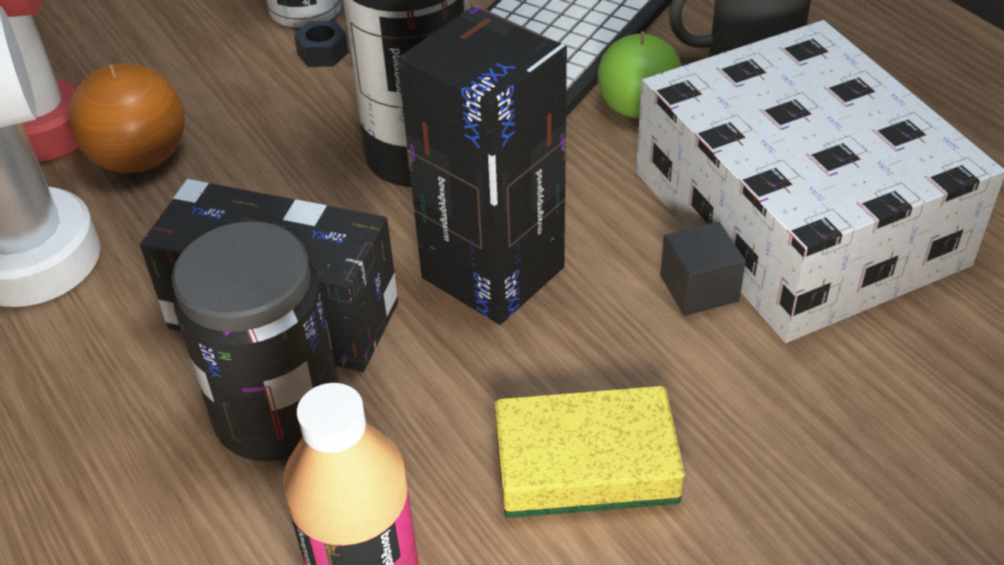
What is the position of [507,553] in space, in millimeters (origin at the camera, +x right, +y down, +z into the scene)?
(3, 155, 691)

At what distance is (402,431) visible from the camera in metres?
0.754

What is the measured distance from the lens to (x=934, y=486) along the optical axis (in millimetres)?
715

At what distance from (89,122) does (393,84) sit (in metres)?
0.229

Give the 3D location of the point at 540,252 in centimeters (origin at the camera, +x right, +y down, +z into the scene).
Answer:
(2.5, -2.0, 80.9)

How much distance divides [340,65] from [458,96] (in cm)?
35.8

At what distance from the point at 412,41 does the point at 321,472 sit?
36.1cm

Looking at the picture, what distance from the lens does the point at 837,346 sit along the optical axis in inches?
31.19

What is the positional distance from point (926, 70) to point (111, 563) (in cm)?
73.1

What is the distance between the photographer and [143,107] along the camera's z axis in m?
0.886

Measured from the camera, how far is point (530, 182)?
75.6 centimetres

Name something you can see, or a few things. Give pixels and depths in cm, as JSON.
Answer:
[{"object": "box", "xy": [487, 159], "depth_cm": 71.2}, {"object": "bottle", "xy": [347, 486], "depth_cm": 56.4}]

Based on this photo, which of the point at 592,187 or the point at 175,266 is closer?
the point at 175,266

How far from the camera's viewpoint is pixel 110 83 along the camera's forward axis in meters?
0.887

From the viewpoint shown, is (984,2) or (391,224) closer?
(391,224)

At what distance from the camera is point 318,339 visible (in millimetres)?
696

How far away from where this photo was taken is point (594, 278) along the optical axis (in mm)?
842
